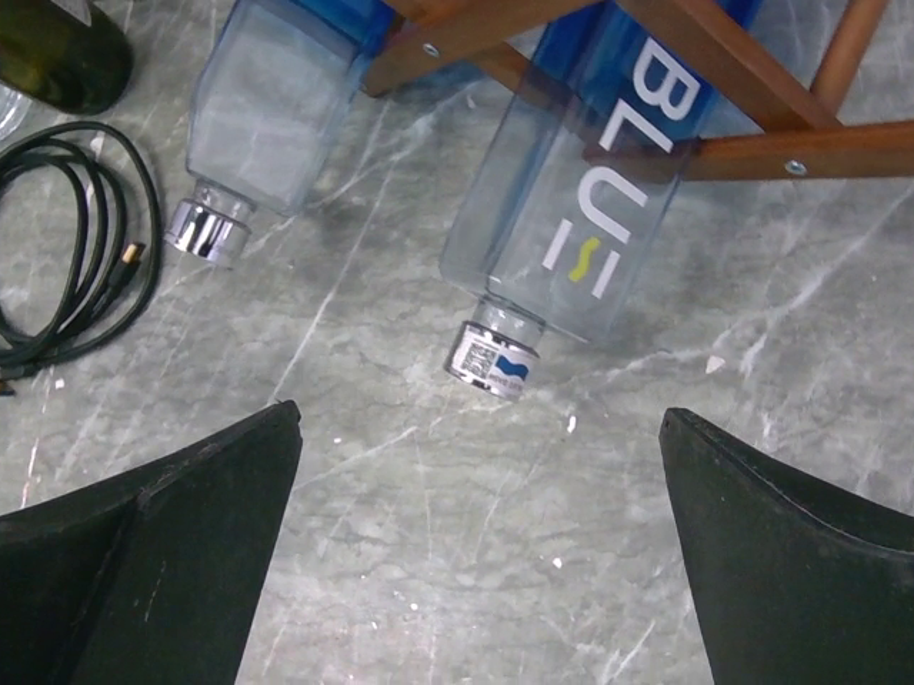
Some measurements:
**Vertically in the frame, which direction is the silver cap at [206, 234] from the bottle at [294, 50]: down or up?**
Down

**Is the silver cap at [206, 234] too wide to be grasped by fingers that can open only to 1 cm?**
Yes

